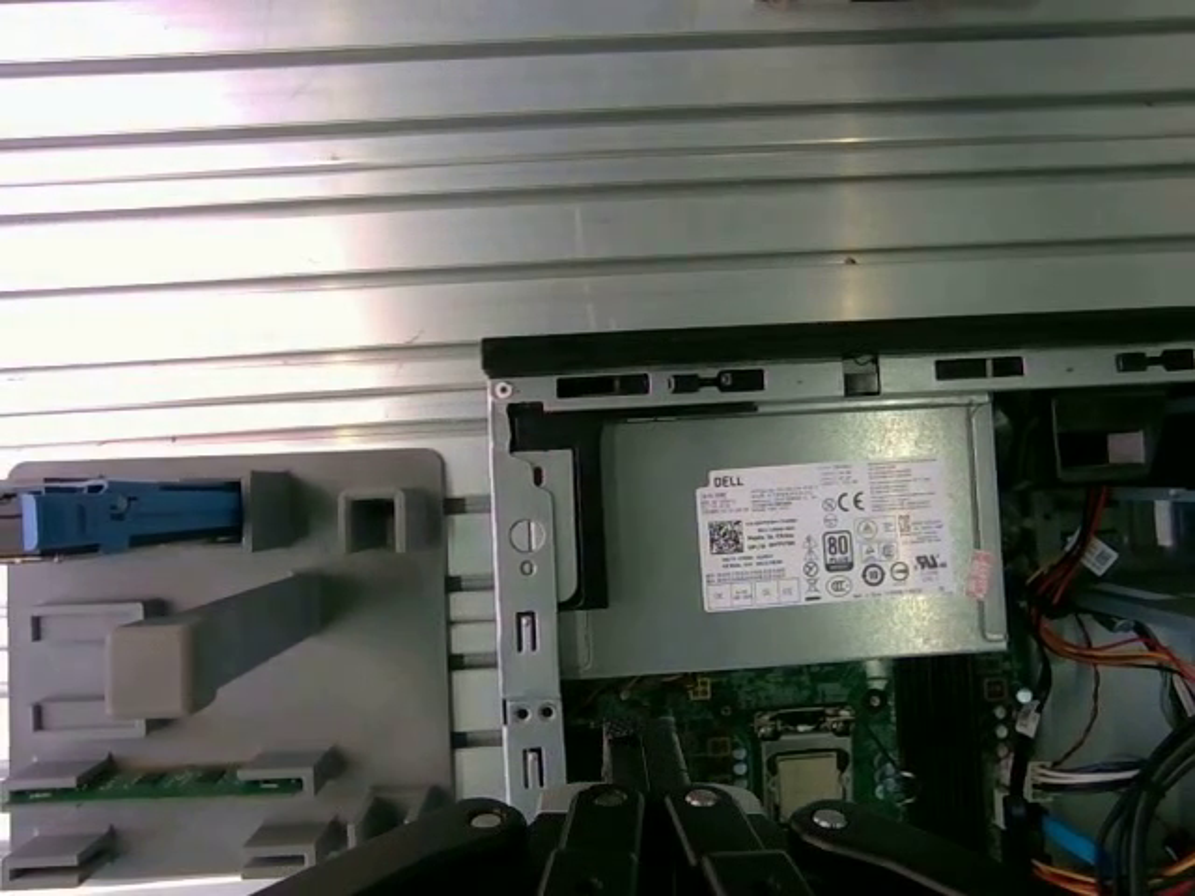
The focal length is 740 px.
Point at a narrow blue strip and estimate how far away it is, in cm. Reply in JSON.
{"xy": [133, 514], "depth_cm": 25.5}
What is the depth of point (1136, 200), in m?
0.392
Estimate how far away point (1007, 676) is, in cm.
36.1
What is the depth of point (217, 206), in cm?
38.0
